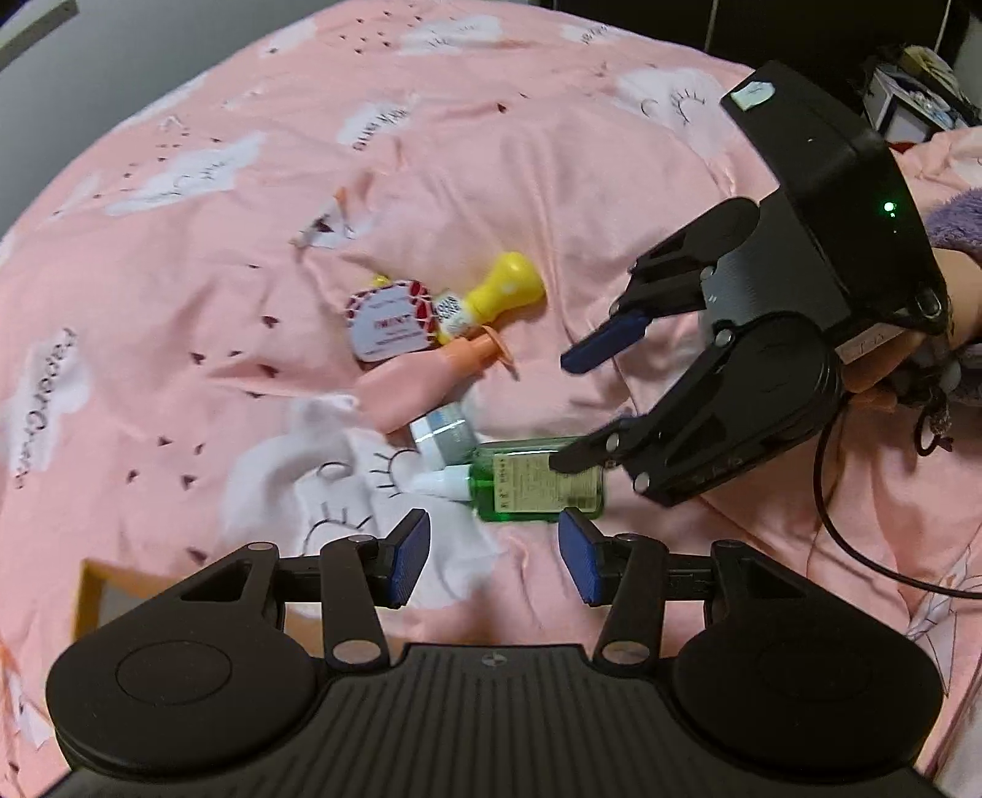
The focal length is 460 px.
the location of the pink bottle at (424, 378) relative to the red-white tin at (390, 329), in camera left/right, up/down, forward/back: 2.3cm to the right, 3.2cm down and 0.0cm back
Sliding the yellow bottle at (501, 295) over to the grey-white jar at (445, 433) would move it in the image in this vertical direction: down.
